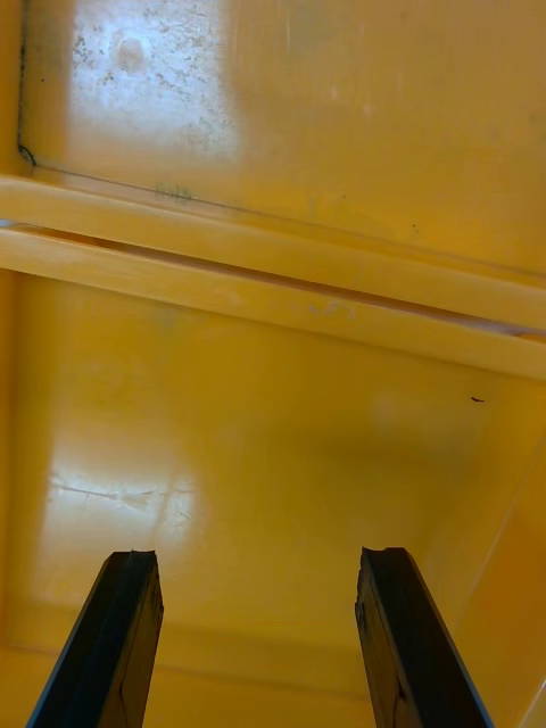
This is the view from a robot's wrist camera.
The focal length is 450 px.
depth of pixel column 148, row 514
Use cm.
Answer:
The depth is 26.7 cm.
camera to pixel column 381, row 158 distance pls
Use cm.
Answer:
It's 20.8 cm away.
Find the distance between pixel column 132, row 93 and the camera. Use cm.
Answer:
19.9 cm or so.
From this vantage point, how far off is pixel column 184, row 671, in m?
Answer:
Close to 0.307 m.
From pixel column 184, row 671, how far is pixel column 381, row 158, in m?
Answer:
approx 0.345 m
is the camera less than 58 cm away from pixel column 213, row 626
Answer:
yes
